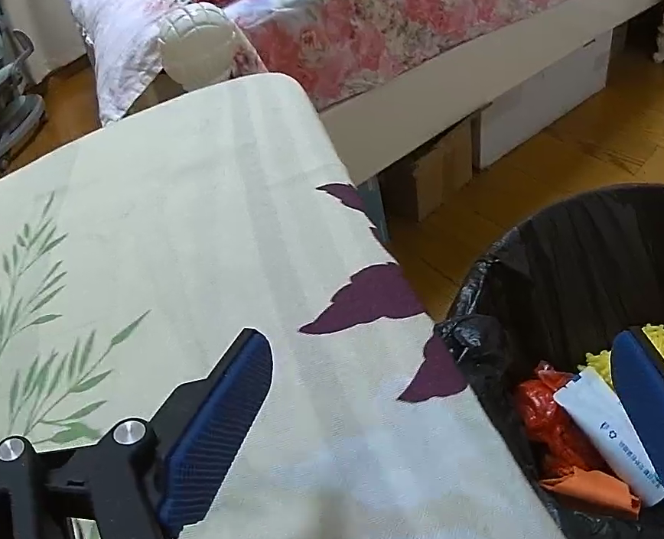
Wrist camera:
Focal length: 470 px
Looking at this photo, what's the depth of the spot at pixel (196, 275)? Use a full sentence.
The spot at pixel (196, 275) has a depth from the camera of 204 millimetres.
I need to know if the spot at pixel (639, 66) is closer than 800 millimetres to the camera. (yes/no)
no
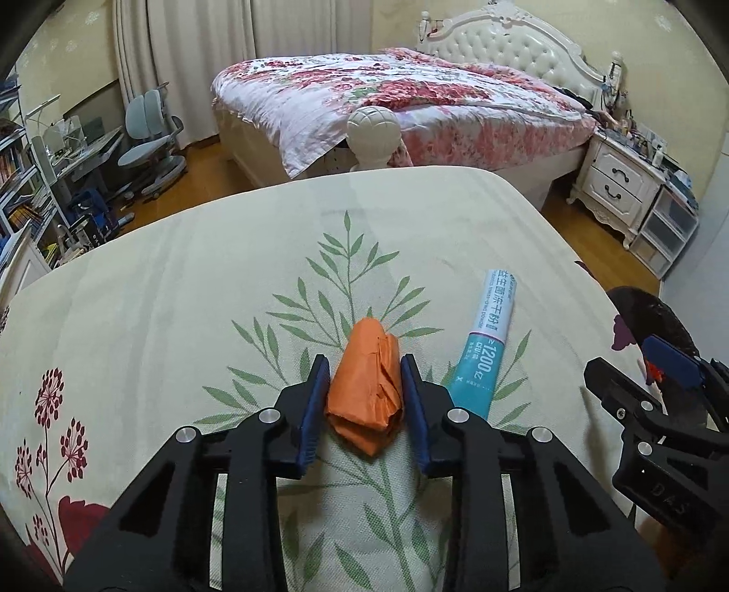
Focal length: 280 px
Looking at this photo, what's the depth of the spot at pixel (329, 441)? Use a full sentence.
The spot at pixel (329, 441) has a depth from the camera of 106 millimetres.
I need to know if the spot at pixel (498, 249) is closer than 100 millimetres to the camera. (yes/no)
no
